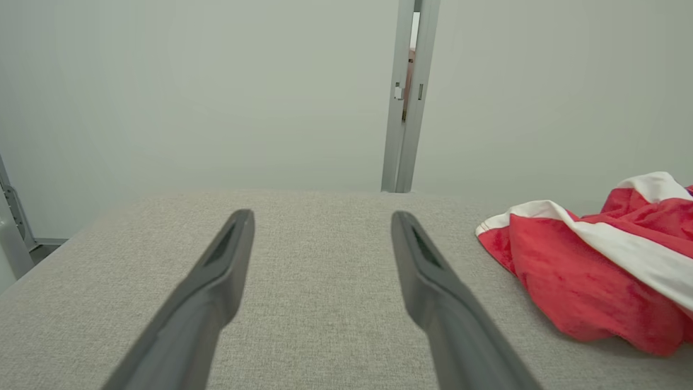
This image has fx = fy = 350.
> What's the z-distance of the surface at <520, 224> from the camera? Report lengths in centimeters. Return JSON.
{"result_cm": 37}
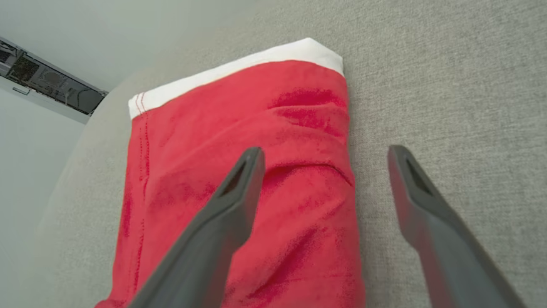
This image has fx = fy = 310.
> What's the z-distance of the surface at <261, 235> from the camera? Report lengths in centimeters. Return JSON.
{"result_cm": 14}
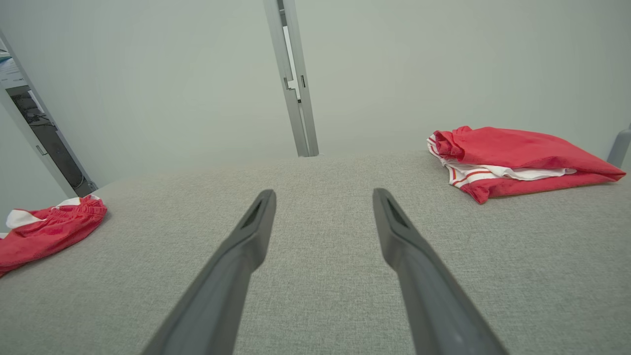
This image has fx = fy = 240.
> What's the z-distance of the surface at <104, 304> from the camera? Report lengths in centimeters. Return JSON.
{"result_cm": 26}
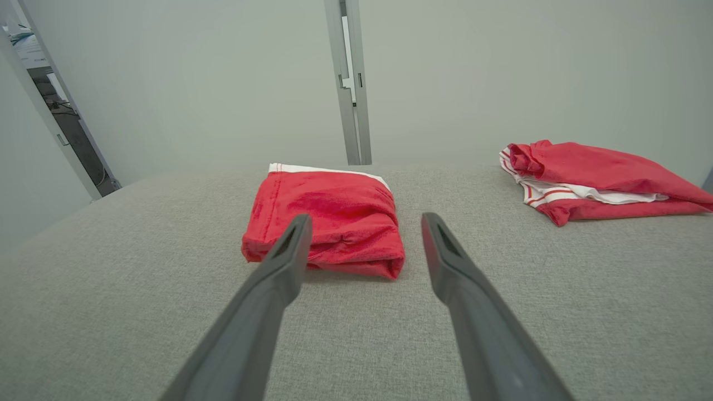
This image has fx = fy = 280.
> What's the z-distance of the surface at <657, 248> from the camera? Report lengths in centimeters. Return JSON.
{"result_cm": 26}
